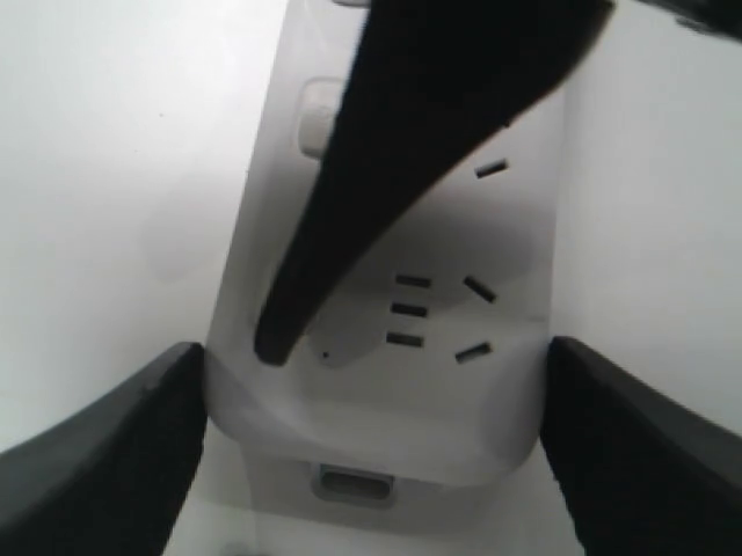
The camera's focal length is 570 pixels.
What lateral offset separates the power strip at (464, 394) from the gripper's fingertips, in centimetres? right: 1.7 centimetres
